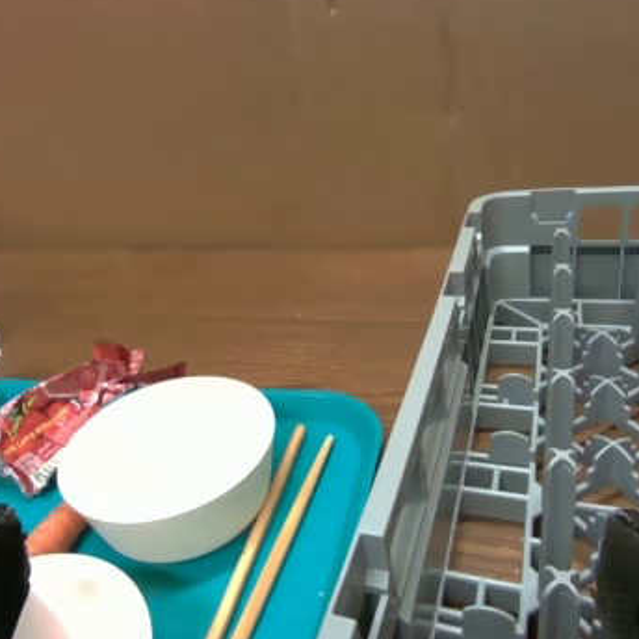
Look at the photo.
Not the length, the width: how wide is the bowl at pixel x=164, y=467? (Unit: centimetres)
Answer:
11.2 centimeters
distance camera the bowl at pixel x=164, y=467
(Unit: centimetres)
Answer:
32.9 centimeters
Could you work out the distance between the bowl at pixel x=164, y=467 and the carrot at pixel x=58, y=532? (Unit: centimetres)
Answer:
6.6 centimeters
